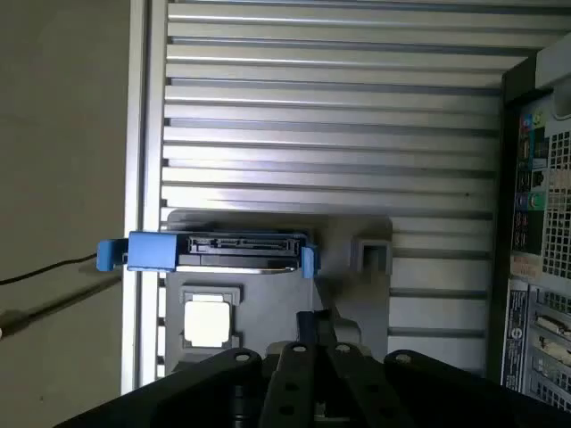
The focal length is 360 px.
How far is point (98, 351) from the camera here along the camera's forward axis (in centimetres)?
112.2

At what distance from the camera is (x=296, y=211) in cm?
34.7

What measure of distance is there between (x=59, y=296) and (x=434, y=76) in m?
1.25

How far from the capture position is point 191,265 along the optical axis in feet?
0.65

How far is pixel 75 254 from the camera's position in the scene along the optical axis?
113.9 cm

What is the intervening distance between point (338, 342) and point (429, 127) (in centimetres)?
28.8

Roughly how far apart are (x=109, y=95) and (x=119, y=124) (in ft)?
0.34

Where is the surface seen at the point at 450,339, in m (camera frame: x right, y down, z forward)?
(0.163, 0.119, 0.346)

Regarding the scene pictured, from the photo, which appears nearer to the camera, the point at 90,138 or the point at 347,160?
the point at 347,160

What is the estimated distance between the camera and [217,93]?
1.156 ft

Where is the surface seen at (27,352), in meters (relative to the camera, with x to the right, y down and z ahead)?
(-0.836, 0.434, 1.131)

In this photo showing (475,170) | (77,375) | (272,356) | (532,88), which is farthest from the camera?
(77,375)

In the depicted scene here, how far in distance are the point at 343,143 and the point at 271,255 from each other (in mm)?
187

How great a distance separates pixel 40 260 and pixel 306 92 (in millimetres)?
1176

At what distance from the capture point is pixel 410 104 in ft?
1.14

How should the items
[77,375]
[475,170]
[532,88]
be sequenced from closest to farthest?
[532,88]
[475,170]
[77,375]

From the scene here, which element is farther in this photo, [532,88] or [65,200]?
[65,200]

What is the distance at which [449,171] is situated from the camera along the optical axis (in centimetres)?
34.9

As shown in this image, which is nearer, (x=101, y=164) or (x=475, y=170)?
(x=475, y=170)

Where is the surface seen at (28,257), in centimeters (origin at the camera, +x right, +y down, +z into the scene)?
(-84.6, 12.6, 114.9)

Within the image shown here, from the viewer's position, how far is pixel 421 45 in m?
0.35

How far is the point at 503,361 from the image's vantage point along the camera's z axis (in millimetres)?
333

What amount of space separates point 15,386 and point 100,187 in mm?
698
